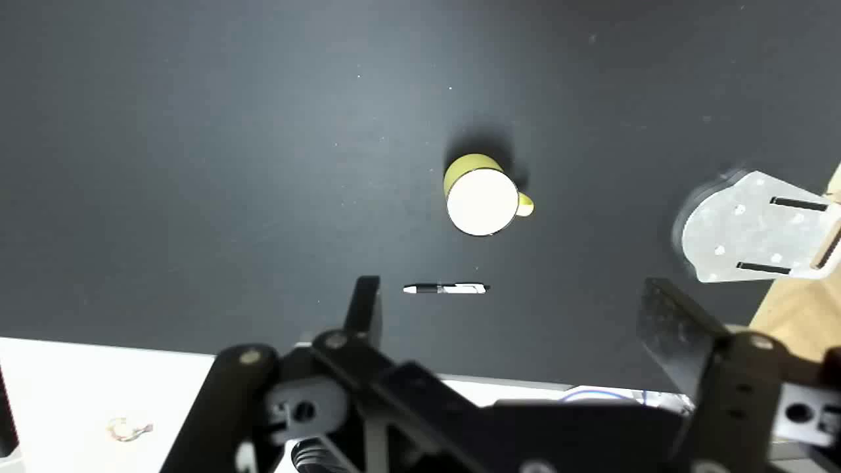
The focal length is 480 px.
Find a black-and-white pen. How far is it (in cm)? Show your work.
Position in the image: (454, 288)
Edges: (402, 288), (489, 288)
Size in pixels = 489 − 402 = 87 px
Actual size ≈ 14.0 cm
Depth = focal length × actual size / size in pixels = 480 × 14.0 / 87 = 77.2 cm
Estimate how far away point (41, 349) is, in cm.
78.5
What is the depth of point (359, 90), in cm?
63.3
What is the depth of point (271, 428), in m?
0.112
